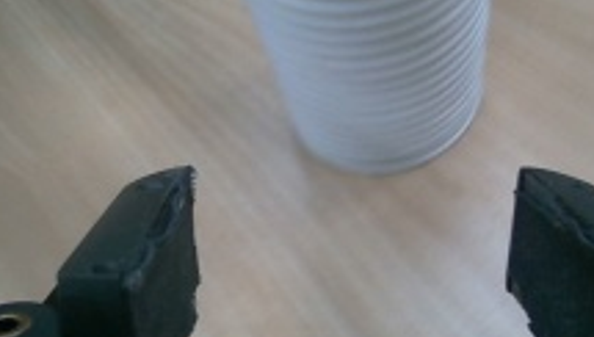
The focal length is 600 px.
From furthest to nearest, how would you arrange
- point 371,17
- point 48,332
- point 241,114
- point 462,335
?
point 241,114, point 462,335, point 371,17, point 48,332

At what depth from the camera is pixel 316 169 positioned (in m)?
0.22

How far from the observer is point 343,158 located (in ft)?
0.68

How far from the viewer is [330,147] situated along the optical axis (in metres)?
0.21

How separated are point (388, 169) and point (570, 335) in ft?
0.42

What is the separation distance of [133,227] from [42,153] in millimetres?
189

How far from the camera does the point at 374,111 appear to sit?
18.0 centimetres

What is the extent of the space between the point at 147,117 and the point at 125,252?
180 millimetres

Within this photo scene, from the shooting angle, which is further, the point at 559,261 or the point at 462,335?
the point at 462,335

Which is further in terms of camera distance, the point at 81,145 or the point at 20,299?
the point at 81,145

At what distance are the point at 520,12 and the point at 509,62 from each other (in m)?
0.03

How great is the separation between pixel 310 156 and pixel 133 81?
89mm

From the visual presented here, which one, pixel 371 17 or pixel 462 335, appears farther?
pixel 462 335

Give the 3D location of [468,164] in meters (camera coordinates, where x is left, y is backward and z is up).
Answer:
(-0.059, -0.208, 0.001)

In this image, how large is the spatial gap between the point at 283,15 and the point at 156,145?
0.347ft

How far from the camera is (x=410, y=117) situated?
18.4cm

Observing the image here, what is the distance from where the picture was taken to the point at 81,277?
7.0 centimetres

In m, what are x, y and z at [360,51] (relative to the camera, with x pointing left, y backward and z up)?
(-0.017, -0.156, 0.030)

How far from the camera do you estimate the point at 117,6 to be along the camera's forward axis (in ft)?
0.93

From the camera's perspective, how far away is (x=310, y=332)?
19.1cm

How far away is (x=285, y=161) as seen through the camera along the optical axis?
22.4 centimetres

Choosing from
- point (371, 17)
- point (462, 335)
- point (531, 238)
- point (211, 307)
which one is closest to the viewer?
point (531, 238)

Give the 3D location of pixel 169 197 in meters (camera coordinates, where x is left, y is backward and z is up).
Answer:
(0.019, -0.090, -0.004)
